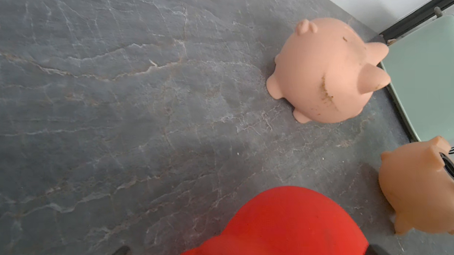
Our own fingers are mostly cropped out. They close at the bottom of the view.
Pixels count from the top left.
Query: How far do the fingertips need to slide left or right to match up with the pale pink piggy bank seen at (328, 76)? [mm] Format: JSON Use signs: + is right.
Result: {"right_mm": 80}
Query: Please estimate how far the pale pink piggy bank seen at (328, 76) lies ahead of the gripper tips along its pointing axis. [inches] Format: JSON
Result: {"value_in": 6.8}
